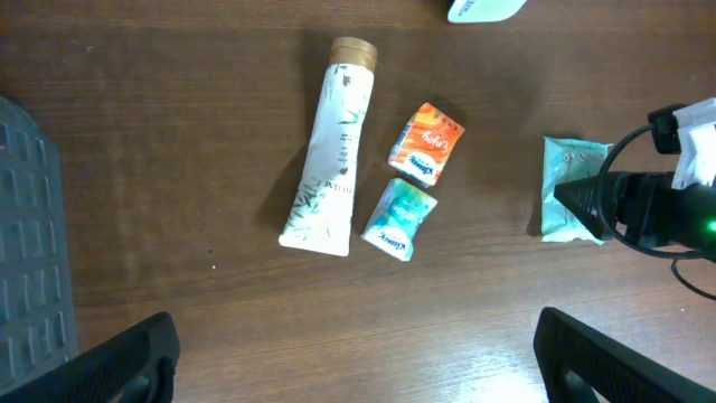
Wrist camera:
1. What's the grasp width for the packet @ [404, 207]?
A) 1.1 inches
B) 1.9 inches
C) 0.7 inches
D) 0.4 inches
B
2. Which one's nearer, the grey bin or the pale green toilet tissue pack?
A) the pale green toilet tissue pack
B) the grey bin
B
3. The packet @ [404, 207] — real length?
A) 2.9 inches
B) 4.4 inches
A
